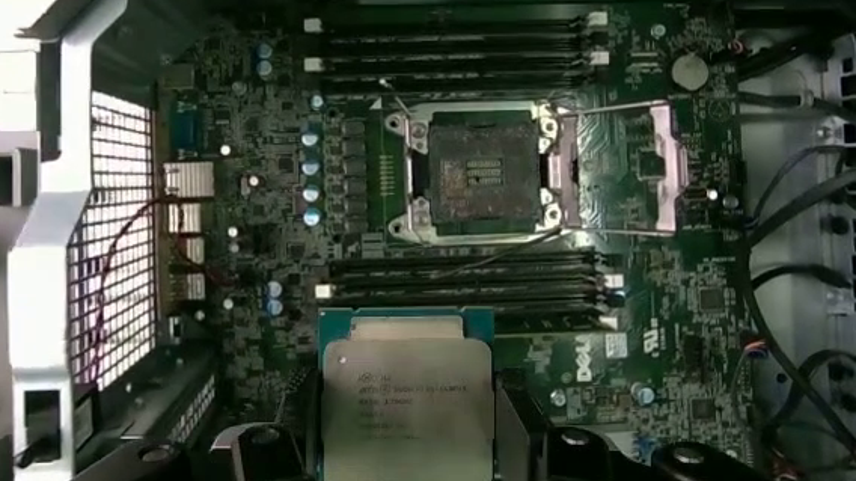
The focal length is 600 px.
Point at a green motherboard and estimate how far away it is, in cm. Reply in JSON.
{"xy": [335, 210], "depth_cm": 31.8}
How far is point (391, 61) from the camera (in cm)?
32.0
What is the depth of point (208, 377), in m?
0.293
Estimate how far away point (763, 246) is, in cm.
33.6
